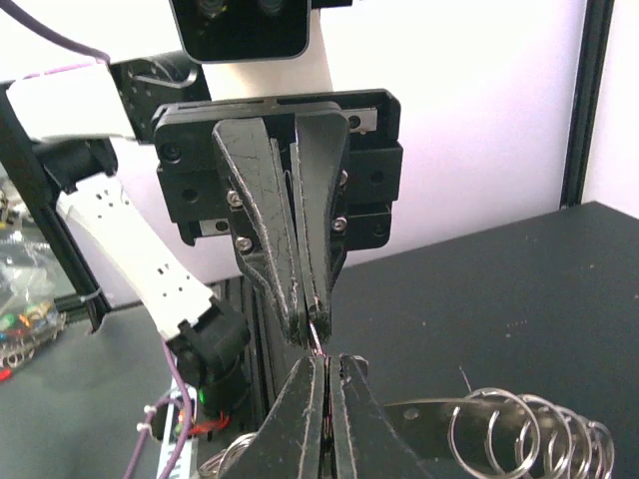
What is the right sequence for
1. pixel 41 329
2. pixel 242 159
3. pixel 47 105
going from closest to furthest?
1. pixel 242 159
2. pixel 47 105
3. pixel 41 329

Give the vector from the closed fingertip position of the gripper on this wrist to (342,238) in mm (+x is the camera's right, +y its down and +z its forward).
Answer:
(9, -34, 69)

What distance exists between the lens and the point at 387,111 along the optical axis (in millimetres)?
164

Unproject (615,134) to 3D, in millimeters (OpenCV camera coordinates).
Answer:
(567, -201, 730)

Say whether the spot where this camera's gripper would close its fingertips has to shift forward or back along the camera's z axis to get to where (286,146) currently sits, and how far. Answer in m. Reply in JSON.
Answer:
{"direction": "forward", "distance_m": 0.055}

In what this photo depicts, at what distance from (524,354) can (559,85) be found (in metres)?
0.55

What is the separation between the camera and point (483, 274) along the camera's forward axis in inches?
26.27

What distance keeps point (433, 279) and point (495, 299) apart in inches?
4.24

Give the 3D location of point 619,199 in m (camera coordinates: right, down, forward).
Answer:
(0.597, -0.082, 0.758)

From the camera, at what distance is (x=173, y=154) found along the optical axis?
0.15 meters

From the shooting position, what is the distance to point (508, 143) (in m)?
0.78

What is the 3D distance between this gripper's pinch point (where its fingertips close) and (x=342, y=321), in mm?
544

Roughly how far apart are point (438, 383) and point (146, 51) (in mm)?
633

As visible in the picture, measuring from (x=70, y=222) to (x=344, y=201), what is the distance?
0.38 meters

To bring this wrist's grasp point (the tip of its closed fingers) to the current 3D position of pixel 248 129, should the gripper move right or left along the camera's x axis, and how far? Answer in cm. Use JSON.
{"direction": "left", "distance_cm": 2.6}

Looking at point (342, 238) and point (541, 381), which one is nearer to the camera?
point (342, 238)

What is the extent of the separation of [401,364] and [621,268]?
40.1cm

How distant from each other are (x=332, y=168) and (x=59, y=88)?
1.021ft

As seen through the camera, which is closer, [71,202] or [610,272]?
[71,202]

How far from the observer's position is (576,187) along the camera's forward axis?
838 millimetres

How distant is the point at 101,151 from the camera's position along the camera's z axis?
425mm

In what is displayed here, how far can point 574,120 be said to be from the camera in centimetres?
78.1

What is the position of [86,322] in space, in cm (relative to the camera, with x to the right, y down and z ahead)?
(-44.2, 15.9, 74.7)

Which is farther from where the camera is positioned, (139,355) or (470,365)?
(139,355)

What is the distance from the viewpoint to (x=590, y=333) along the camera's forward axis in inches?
20.33

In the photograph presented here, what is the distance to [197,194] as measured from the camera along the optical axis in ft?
0.56

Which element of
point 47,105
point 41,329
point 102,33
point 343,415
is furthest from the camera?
point 41,329
